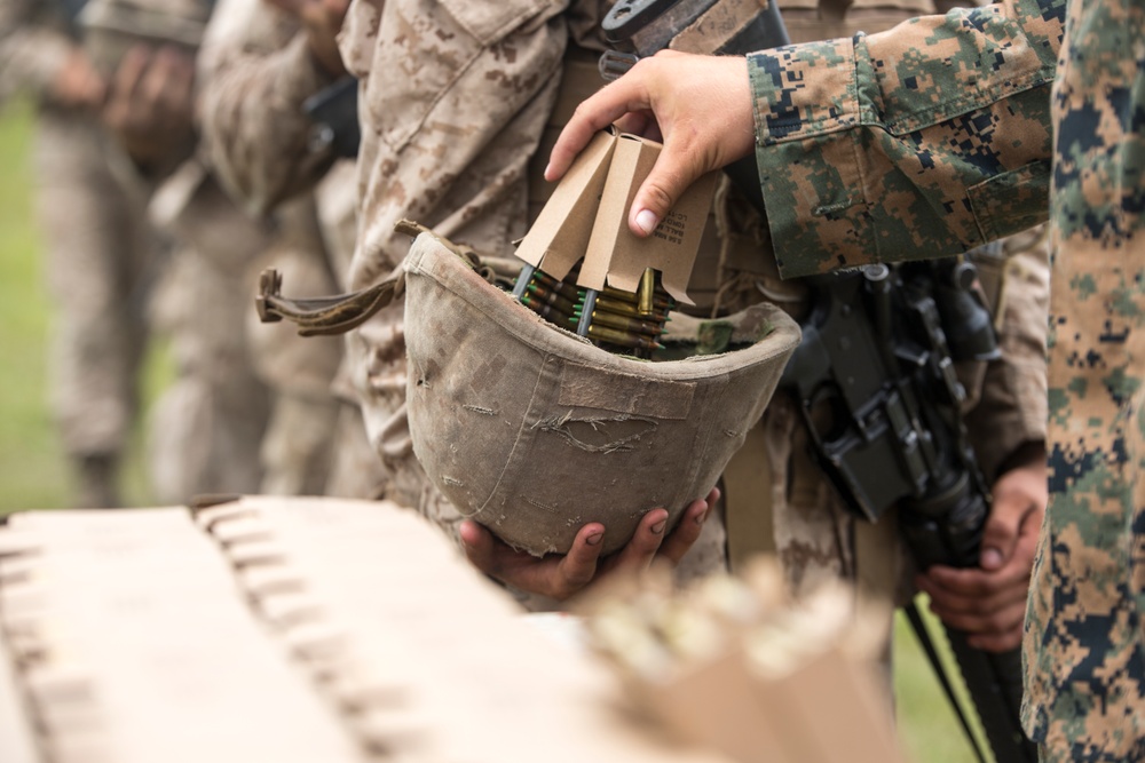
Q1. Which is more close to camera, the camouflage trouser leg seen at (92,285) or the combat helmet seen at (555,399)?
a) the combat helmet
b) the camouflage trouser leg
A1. a

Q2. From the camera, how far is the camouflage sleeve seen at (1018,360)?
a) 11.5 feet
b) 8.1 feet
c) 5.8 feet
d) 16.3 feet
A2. c

